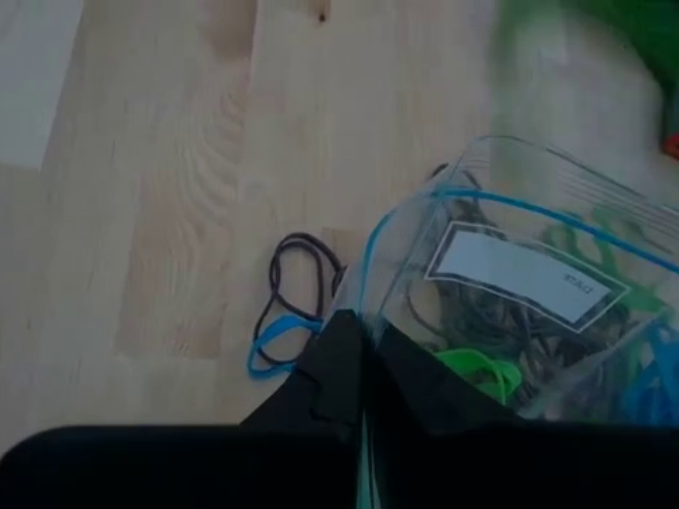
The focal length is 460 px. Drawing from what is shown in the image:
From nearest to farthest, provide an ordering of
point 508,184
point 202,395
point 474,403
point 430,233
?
point 474,403 < point 202,395 < point 430,233 < point 508,184

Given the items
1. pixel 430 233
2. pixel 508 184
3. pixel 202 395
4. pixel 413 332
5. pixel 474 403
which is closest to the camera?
pixel 474 403

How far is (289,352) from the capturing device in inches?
7.99

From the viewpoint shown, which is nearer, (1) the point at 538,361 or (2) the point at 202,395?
(2) the point at 202,395

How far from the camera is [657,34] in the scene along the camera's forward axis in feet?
1.151

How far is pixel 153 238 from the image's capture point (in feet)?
0.654

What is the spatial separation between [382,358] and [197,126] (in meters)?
0.181

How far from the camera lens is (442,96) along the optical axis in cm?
27.8

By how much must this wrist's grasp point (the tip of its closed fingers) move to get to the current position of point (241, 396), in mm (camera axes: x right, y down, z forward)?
(-46, 41, 81)

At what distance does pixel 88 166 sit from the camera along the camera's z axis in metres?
0.200

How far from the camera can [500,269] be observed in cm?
25.0

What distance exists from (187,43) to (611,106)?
280 mm

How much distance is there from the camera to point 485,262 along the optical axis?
248 mm

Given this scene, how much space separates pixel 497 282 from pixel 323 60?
155mm

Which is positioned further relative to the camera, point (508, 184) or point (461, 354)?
point (508, 184)

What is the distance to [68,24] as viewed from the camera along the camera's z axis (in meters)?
0.217

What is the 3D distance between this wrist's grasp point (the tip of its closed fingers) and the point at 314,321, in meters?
0.101

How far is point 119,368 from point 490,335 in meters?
0.172

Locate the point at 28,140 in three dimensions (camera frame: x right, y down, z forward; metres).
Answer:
(-0.138, -0.051, 0.195)

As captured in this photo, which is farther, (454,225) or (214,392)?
(454,225)

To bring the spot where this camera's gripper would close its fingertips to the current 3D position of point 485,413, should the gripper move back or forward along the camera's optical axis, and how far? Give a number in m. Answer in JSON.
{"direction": "back", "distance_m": 0.048}

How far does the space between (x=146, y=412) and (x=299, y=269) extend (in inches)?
3.51

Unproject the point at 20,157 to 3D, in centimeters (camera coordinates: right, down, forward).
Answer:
(-13.9, -4.2, 19.1)

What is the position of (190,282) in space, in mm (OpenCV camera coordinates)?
(-66, 12, 198)

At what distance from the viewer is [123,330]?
184mm

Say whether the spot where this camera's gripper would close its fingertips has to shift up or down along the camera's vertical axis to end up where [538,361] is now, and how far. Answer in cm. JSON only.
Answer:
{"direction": "down", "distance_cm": 3.4}

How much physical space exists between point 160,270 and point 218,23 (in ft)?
0.464
